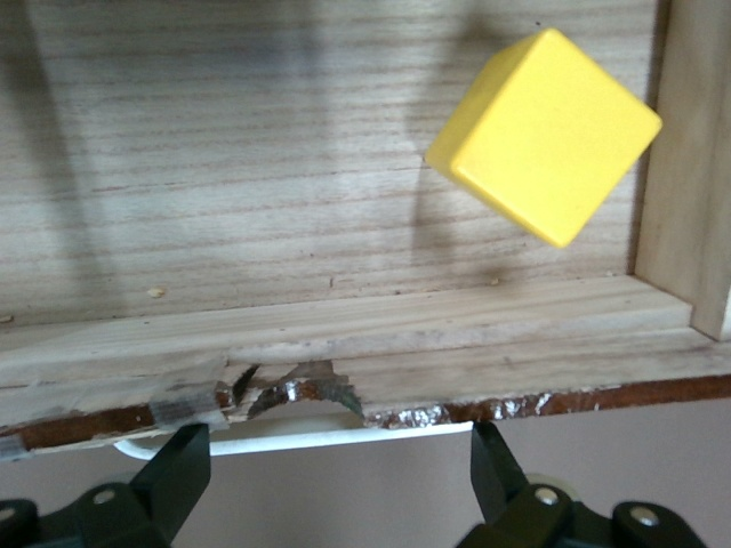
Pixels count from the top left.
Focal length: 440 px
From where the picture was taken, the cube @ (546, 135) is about 13.4 centimetres away.
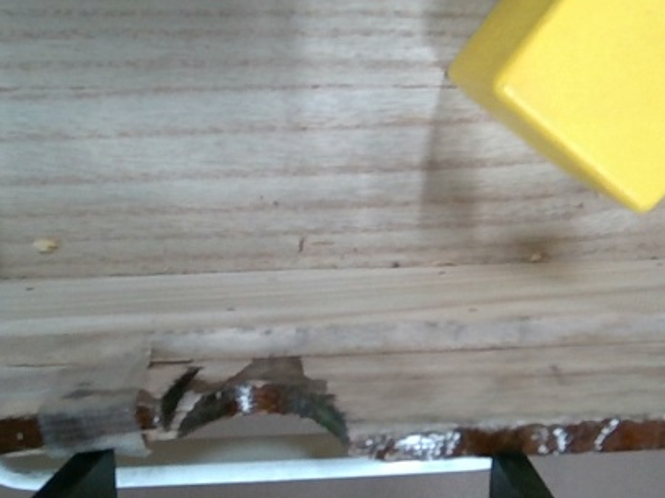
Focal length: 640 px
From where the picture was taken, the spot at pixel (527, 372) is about 15.4 centimetres away.
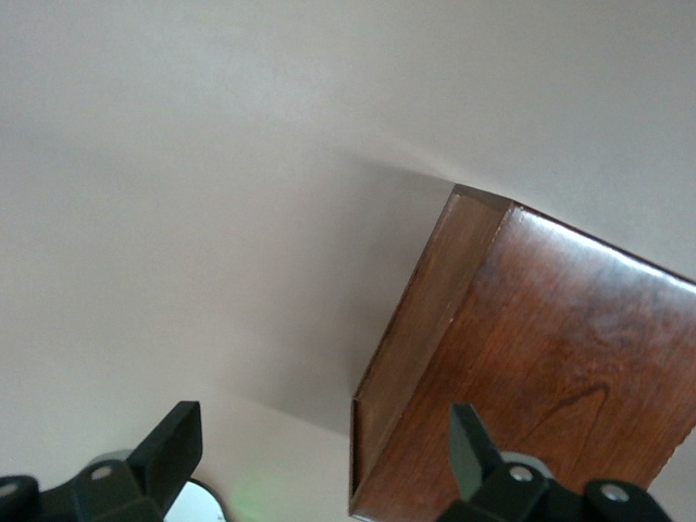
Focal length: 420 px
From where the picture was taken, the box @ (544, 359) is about 37.7 centimetres away.
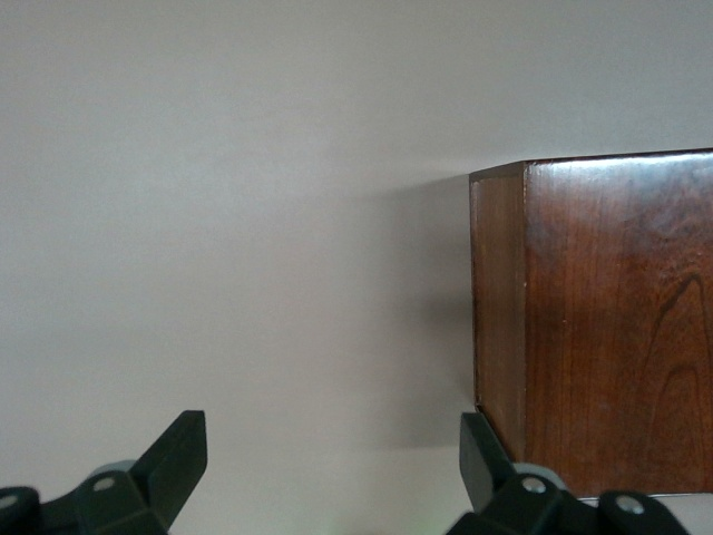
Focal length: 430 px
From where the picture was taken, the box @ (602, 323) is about 40.9 centimetres away.
